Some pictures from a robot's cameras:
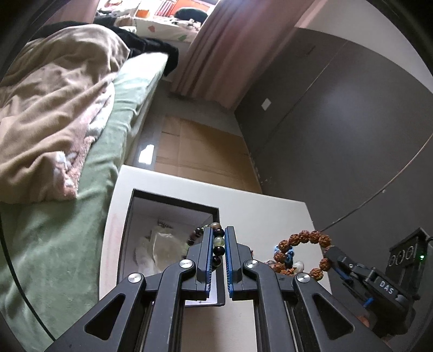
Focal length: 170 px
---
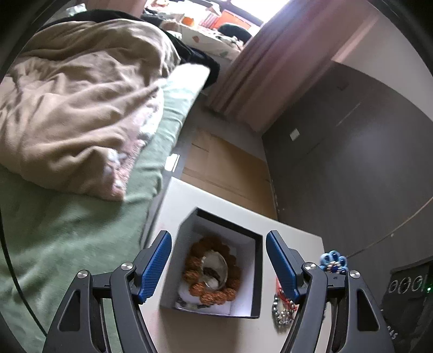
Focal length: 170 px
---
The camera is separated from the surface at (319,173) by 0.863 metres.
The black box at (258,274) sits 0.181 metres from the camera.
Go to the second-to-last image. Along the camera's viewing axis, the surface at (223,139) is 1.222 metres out.
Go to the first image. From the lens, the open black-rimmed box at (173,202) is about 0.182 metres away.
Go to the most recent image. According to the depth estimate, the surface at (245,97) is 1.295 metres from the camera.
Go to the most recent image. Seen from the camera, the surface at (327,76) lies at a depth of 0.950 metres.
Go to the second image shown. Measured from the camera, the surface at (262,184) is 1.189 metres away.
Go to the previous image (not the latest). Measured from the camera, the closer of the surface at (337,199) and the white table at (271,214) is the white table at (271,214).
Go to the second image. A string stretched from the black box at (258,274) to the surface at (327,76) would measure 1.583 metres.
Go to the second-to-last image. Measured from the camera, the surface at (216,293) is 0.147 metres away.
